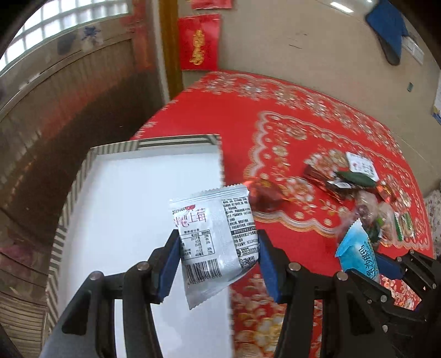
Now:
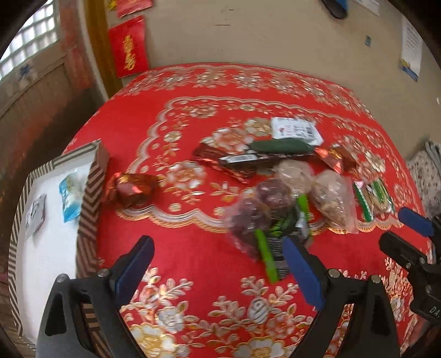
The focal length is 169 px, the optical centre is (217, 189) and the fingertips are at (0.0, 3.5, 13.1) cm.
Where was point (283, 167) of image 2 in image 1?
[363, 196]
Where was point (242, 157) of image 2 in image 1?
[342, 184]
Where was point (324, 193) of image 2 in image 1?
[384, 217]
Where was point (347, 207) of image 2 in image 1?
[393, 228]
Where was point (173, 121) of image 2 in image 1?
[274, 135]
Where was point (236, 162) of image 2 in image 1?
[342, 188]
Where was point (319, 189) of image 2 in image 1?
[380, 214]
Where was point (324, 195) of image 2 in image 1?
[384, 218]
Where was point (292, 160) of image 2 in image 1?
[365, 191]
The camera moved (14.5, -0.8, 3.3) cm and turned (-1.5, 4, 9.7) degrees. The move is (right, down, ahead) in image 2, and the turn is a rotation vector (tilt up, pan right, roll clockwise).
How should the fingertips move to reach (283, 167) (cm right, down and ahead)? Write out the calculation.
Match in image 1: (363, 196)
Lens distortion: too large to triangulate
Depth ≈ 17.7 cm
Right of the camera ≈ 7.2 cm
Down from the camera ≈ -2.5 cm
Offset = (right, down, depth) − fingertips = (7.2, -2.5, 17.7) − (0.0, 3.5, 13.1) = (7.2, -6.0, 4.6) cm
Would closing now pinch that exact spot? no
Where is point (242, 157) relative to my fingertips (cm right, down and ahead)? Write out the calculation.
Match in image 1: (342, 184)
Lens distortion: too large to triangulate
Depth ≈ 18.6 cm
Right of the camera = (x − centre x) × depth ÷ focal length = (242 − 217) × 18.6 ÷ 169 = 2.8 cm
Down from the camera = (y − centre y) × depth ÷ focal length = (157 − 189) × 18.6 ÷ 169 = -3.5 cm
Offset = (right, down, depth) − fingertips = (2.8, -3.5, 18.6) − (0.0, 3.5, 13.1) = (2.8, -7.0, 5.5) cm
Would closing now pinch that exact spot? no
